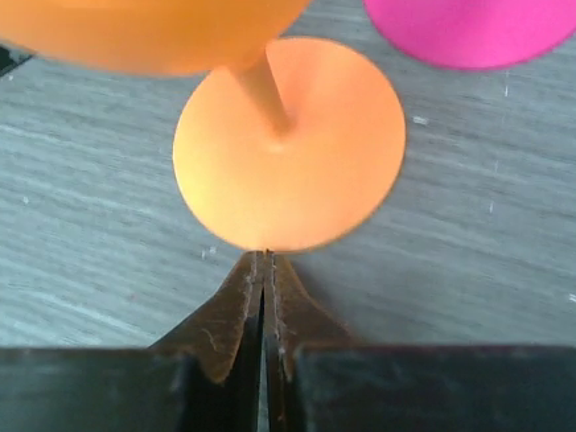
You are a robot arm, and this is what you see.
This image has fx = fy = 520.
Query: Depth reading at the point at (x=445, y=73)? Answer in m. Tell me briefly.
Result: Approximately 0.161 meters.
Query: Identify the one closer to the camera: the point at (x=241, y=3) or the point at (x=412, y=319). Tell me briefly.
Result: Should be the point at (x=241, y=3).
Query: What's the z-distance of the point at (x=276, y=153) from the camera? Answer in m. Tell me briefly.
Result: It's roughly 0.163 meters from the lens.
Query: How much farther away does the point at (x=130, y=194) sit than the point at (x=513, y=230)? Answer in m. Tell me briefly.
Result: The gap is 0.027 meters.
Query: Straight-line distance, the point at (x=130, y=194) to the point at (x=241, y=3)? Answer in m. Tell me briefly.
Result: About 0.120 meters apart.
